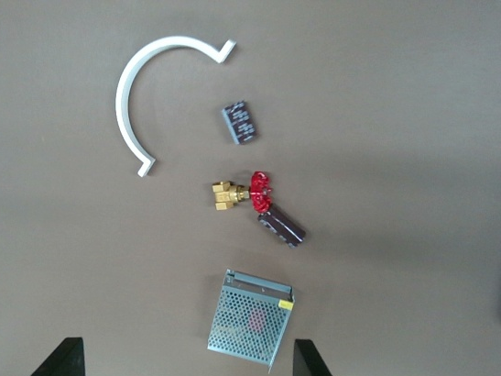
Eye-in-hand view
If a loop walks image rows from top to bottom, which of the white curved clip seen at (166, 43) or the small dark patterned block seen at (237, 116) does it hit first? The white curved clip
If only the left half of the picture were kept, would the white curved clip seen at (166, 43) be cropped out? No
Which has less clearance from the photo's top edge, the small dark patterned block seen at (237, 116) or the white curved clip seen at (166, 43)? The white curved clip
